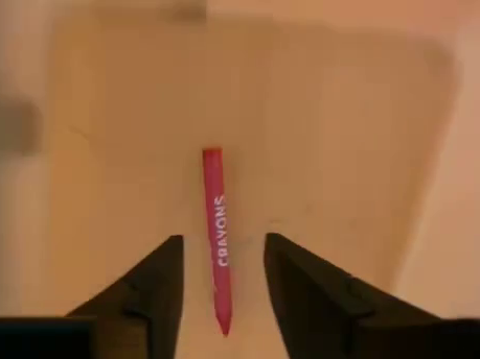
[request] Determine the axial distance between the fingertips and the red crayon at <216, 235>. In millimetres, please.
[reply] 25 millimetres ahead.
